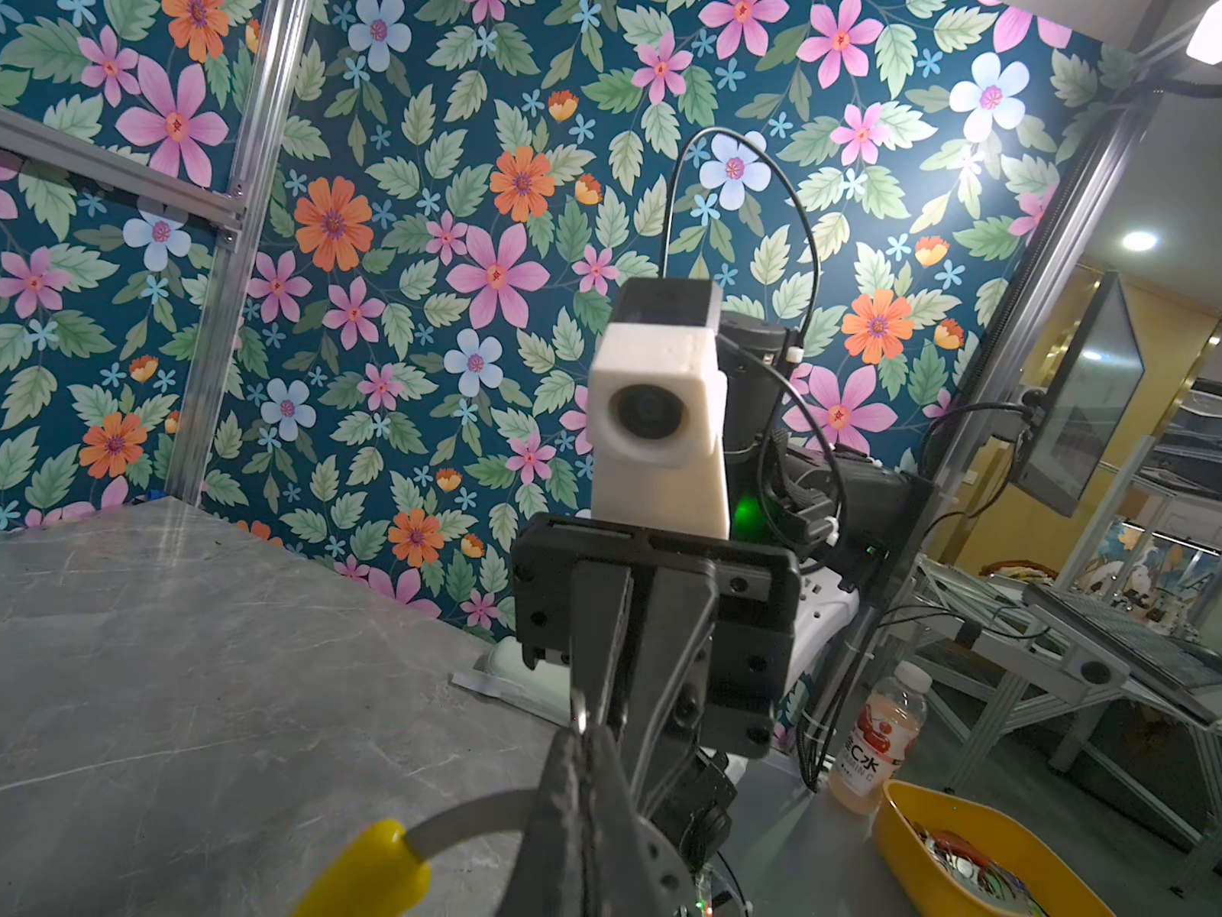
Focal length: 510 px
Operator: Hooking the bottle at (877,734) and towing it rightward across the picture would take it which way, away from the centre or toward the centre?
Robot: away from the centre
Operator: If this photo were printed on thin paper, held up to a light and viewed from the back, on which side would the bottle at (877,734) be: right or left?
Robot: left
